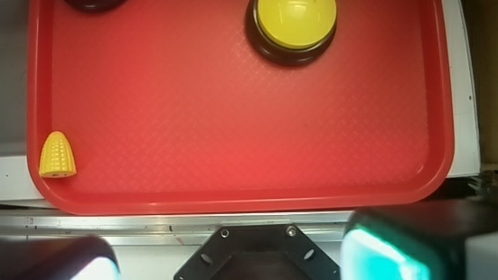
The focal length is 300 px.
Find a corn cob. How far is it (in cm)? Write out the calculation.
Position in the image: (58, 155)
Edges: (57, 131), (57, 178)
Apparent span = 178 − 131 = 47 px
Real span ≈ 4.9 cm
Depth = focal length × real span ÷ apparent span = 300 × 4.9 ÷ 47 = 31.3 cm
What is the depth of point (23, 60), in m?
0.33
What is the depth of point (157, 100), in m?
0.32
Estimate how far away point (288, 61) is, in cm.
31.9
